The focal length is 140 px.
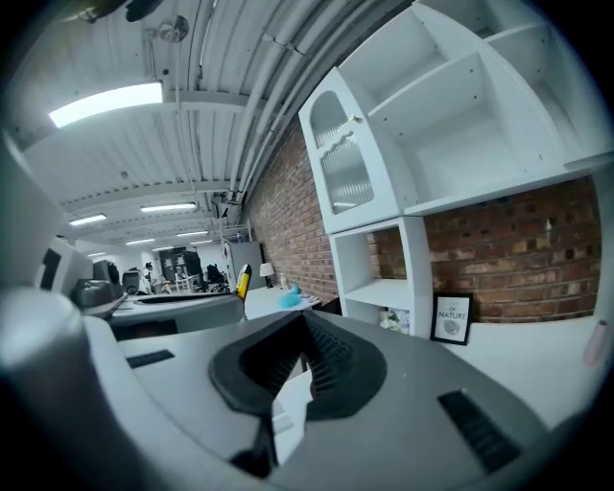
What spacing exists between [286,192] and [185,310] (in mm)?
1520

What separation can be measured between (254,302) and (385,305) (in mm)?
1387

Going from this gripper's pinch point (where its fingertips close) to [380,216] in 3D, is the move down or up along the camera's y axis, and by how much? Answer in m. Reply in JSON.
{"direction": "up", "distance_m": 0.115}

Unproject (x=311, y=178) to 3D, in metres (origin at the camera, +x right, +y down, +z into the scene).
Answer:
(0.045, -0.481, 1.104)

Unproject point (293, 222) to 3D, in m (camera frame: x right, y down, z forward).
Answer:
(-0.128, -0.162, 1.445)

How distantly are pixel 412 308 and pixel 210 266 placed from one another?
15.531 ft

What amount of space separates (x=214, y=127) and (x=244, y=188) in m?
1.18

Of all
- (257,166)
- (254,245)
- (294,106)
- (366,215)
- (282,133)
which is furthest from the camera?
(254,245)

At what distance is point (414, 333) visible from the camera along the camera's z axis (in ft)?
1.02

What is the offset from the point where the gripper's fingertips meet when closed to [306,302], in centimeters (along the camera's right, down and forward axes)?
(1.4, 50.2, 108.9)

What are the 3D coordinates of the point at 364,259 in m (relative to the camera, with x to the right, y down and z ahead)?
(0.267, 0.094, 0.630)

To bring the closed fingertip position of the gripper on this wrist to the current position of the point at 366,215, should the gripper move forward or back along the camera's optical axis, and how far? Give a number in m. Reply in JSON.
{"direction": "forward", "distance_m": 0.298}

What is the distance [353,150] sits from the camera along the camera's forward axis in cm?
40.8

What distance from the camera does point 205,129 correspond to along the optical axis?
133.9cm

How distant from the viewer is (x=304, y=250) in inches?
52.36

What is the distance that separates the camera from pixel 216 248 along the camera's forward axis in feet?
13.39

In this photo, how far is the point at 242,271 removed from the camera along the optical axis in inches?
5.58

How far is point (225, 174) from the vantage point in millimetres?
2453

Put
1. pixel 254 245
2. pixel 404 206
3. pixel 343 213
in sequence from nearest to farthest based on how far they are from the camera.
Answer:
1. pixel 404 206
2. pixel 343 213
3. pixel 254 245

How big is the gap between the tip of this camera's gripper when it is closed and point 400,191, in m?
0.41

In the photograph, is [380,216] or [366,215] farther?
[366,215]

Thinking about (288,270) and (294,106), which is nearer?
(294,106)

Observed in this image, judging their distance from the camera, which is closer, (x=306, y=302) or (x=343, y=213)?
(x=343, y=213)

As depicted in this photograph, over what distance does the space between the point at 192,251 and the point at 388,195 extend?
172.64 inches

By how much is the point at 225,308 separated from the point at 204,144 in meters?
2.44

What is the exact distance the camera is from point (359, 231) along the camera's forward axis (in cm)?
44.9

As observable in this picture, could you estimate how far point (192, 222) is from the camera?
11.377 feet
